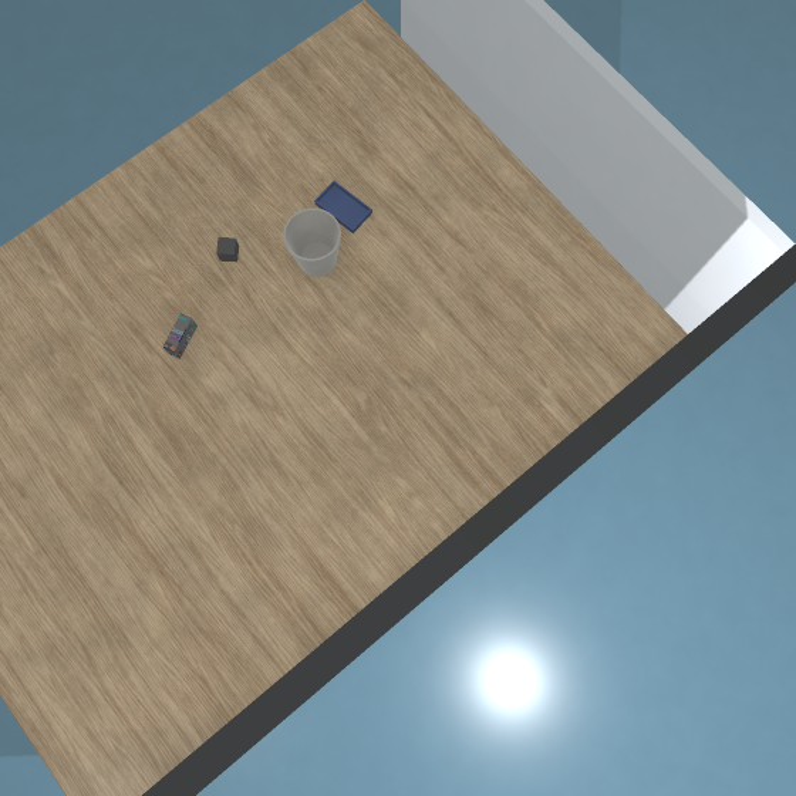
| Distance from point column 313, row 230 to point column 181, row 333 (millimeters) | 233 millimeters |
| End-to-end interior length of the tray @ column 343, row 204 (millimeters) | 70 millimeters |
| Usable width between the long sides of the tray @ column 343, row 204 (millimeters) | 39 millimeters |
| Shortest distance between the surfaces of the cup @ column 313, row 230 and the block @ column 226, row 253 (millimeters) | 83 millimeters |
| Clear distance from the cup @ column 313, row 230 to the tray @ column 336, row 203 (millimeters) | 34 millimeters |
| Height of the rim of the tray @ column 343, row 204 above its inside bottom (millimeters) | 9 millimeters |
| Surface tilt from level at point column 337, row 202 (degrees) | 1° |
